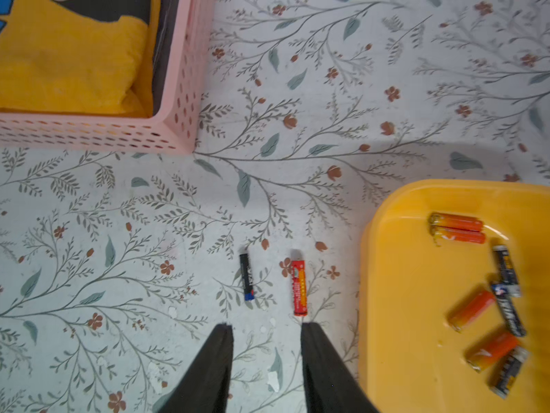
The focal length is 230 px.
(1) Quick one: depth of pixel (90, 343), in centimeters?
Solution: Close to 23.9 centimeters.
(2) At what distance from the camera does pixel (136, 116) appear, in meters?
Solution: About 0.213 meters.
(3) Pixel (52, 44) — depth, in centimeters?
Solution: The camera is 21.8 centimeters from pixel (52, 44).
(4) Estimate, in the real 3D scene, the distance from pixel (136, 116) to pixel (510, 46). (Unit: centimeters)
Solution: Somewhere around 39.8 centimeters.
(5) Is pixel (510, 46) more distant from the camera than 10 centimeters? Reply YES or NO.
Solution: YES
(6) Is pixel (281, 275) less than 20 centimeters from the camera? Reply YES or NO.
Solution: NO
